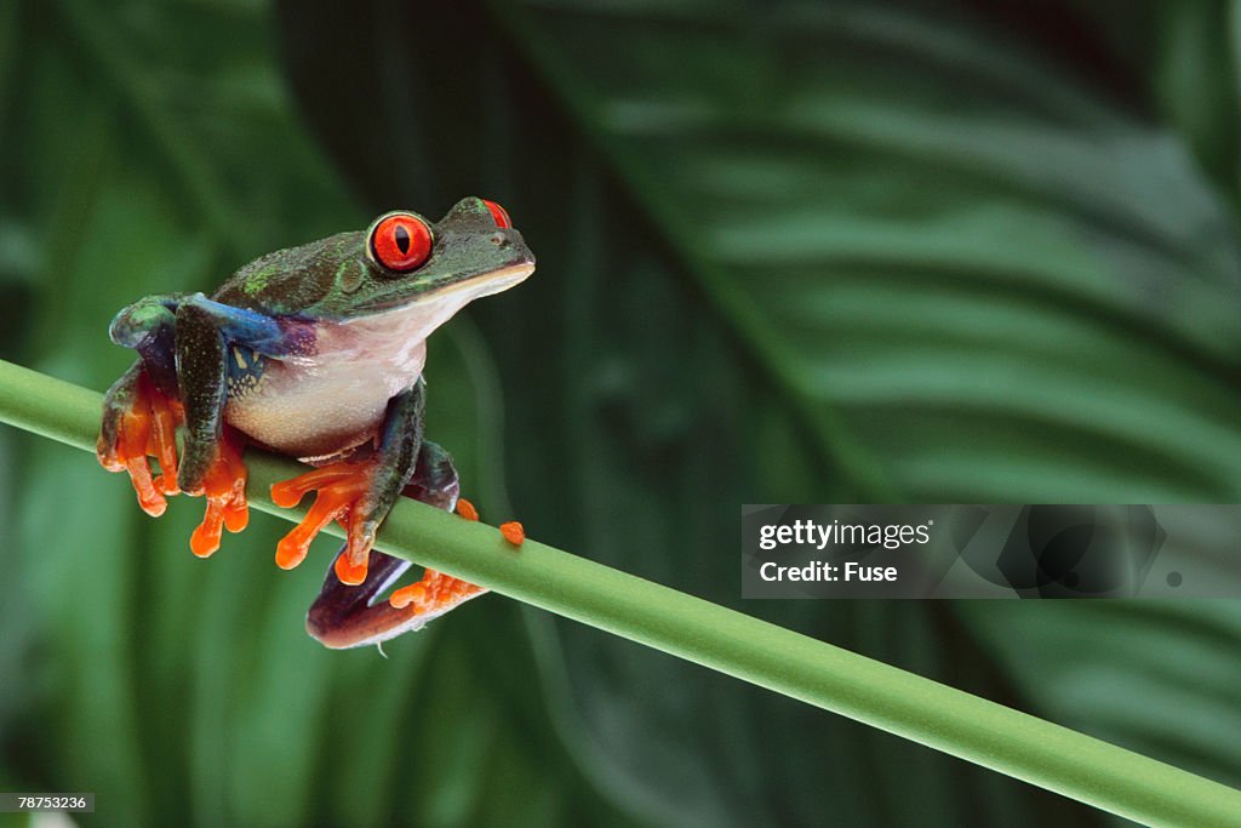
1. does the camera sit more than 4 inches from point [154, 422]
yes
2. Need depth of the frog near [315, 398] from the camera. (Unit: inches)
7.3 inches
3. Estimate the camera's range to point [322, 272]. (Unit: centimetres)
18.5 centimetres
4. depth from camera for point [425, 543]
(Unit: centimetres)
16.1 centimetres
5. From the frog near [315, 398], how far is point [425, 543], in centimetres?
3.0 centimetres
